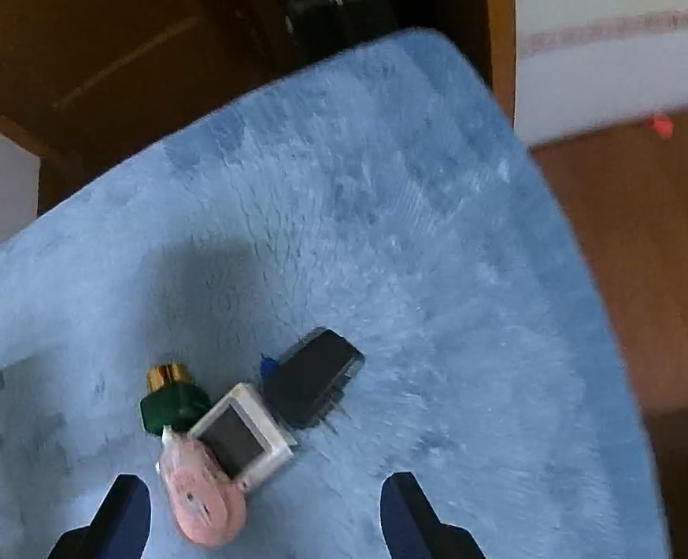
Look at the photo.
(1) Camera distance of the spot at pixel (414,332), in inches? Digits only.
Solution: 11.0
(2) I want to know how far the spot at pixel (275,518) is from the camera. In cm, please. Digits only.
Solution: 26.5
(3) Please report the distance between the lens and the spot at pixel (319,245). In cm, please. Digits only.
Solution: 31.1
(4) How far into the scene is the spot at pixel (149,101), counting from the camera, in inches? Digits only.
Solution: 51.8
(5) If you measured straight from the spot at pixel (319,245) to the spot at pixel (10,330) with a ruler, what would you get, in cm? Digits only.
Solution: 30.1
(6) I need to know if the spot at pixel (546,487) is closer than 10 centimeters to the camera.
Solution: nope
